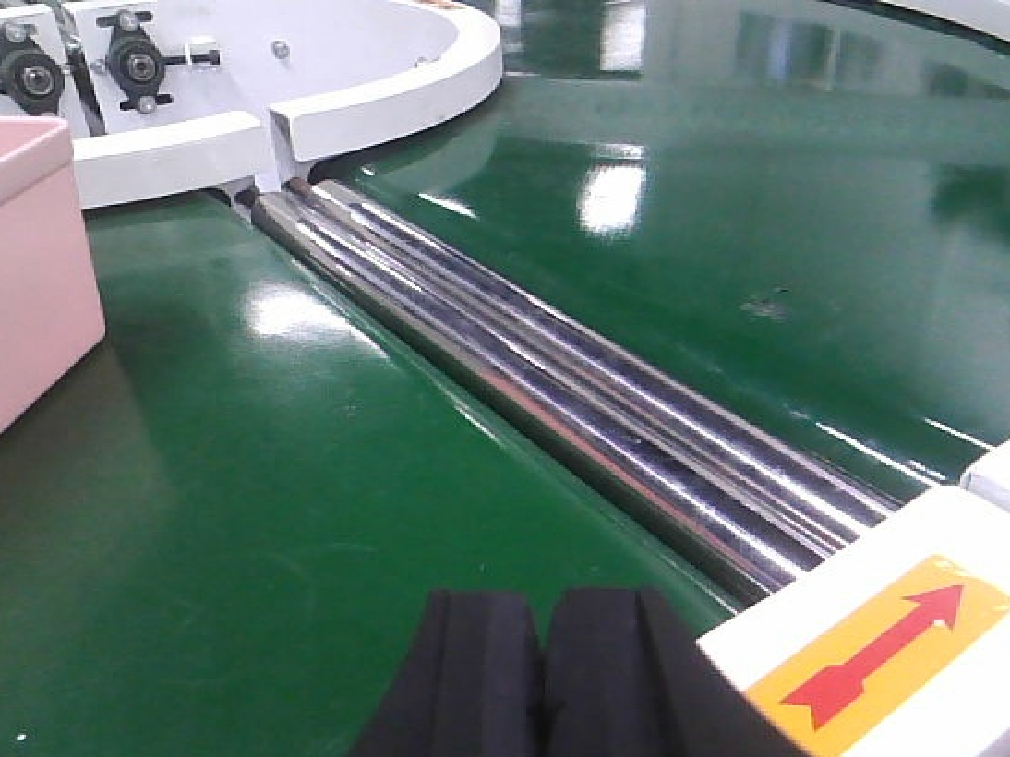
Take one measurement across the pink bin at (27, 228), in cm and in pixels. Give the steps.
Physical size ≈ 12.6 cm
Opposite edges: (27, 117), (27, 408)
Apparent size = 408 - 117 = 291 px
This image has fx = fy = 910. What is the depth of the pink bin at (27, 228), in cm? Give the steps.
Depth = focal length × physical size / apparent size = 910 × 12.6 / 291 = 39.4 cm
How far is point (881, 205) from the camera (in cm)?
57.3
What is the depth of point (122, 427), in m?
0.39
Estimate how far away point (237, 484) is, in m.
0.36
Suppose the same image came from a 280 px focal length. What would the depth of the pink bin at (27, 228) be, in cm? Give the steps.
Depth = focal length × physical size / apparent size = 280 × 12.6 / 291 = 12.1 cm
